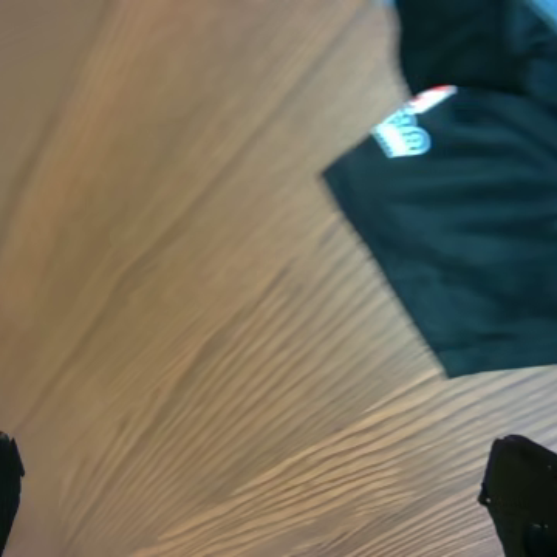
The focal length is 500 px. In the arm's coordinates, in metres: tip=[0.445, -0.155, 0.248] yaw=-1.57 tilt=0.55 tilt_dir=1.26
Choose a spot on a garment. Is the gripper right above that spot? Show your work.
Garment: at (489, 208)
Going straight down, the gripper lands at: (462, 243)
Offset right in the picture ~ 0.012 m
Offset up in the picture ~ 0.023 m
Picture right, in the arm's axes = (cos(yaw), sin(yaw)) = (cos(-1.57), sin(-1.57)) = (0.001, -1.000)
Picture up, in the arm's axes = (-sin(yaw), cos(yaw)) = (1.000, 0.001)
Move = offset right * picture right + offset up * picture up = 0.012 * (0.001, -1.000) + 0.023 * (1.000, 0.001) = (0.023, -0.012) m
New position = tip + move = (0.445, -0.155) + (0.023, -0.012) = (0.468, -0.167) m
Length of the move = sqrt(0.023**2 + (-0.012)**2) = 0.026 m
Lined up (within 0.02 m)? 0.026 >= 0.02, so no
